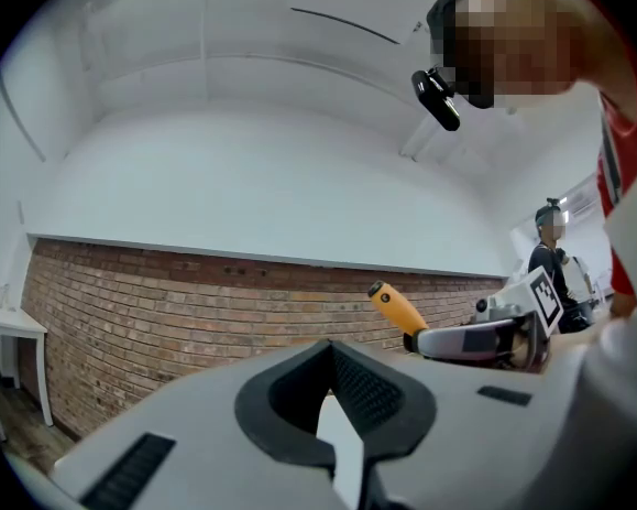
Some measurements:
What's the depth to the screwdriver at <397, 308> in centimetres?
about 14.2 centimeters
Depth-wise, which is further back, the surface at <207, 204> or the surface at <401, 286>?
the surface at <401, 286>
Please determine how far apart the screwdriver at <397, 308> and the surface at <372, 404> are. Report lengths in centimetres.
about 9.9 centimeters
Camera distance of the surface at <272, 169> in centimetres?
about 102.9 centimeters
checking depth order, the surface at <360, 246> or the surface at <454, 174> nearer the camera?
the surface at <360, 246>
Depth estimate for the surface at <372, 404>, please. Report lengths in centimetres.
about 5.8 centimeters
